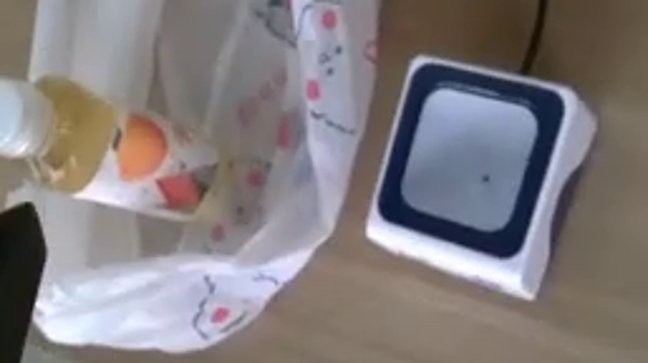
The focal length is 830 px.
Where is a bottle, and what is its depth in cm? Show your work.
Pixel: (104, 149)
Opposite edges: (73, 193), (109, 105)
Size in the image = √((109 - 73)² + (193 - 105)²) = 95 px
Real size ≈ 5.5 cm
Distance = focal length × real size / size in the image = 830 × 5.5 / 95 = 48.1 cm
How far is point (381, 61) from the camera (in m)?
0.531
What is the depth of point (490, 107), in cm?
43.0
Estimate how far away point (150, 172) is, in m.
0.506
